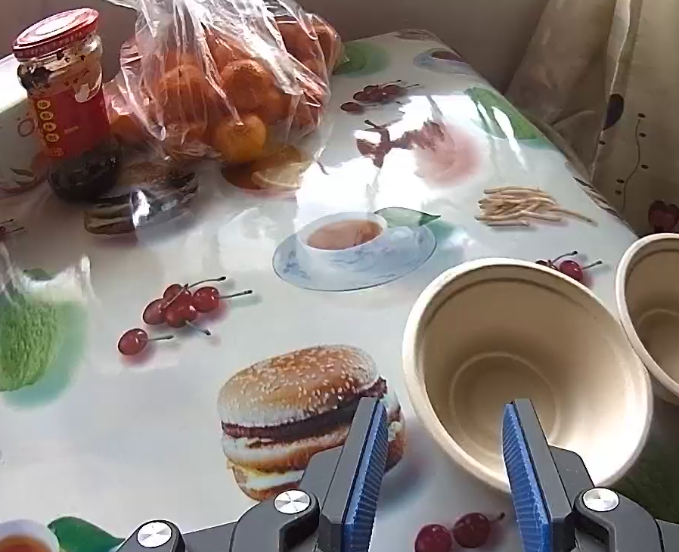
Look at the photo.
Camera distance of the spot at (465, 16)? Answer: approx. 57.0 centimetres
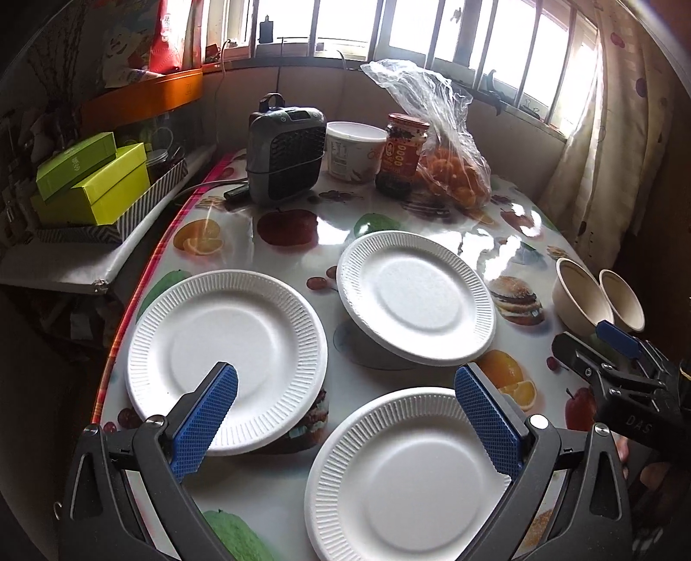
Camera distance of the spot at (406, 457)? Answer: approx. 16.5 centimetres
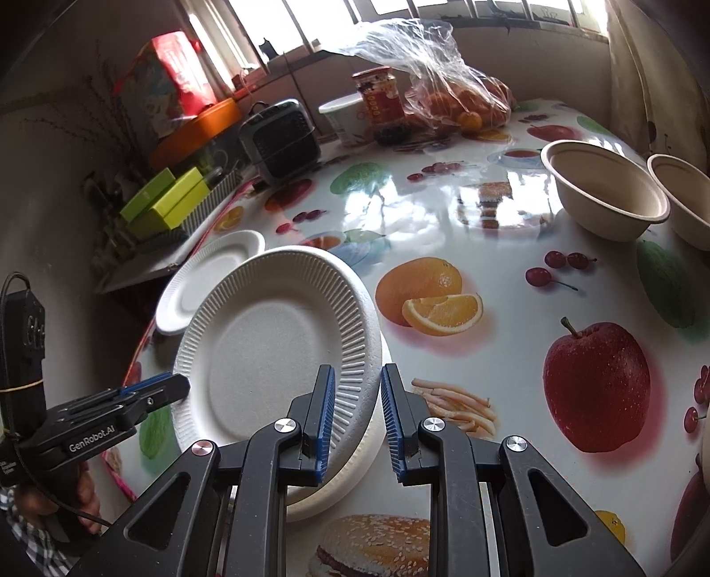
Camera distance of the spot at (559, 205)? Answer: approx. 19.6 centimetres
